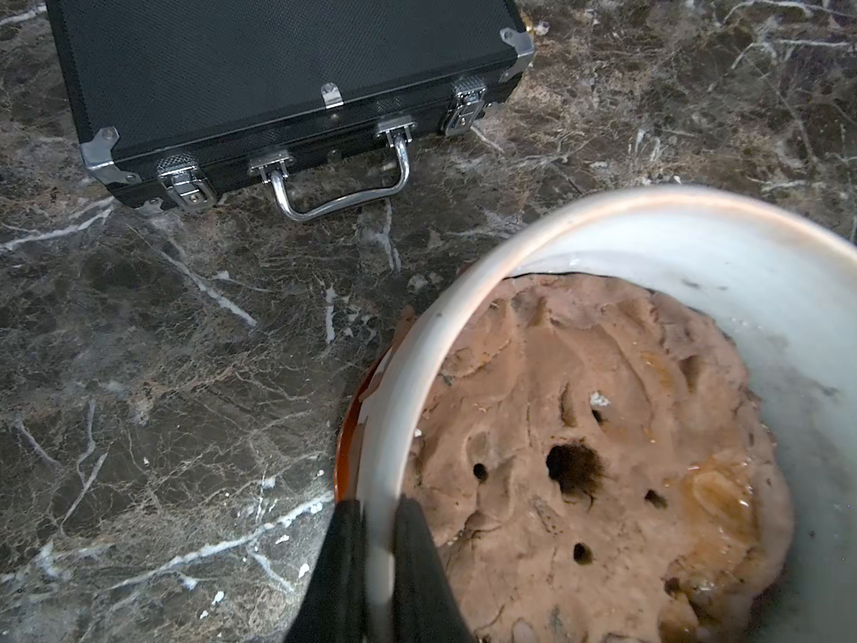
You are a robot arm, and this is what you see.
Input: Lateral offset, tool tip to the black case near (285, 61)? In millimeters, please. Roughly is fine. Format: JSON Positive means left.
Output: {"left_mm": 59}
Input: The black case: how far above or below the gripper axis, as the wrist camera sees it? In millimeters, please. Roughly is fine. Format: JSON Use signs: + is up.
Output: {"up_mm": 117}
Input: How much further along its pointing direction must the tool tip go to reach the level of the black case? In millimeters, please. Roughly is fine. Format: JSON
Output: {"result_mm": 208}
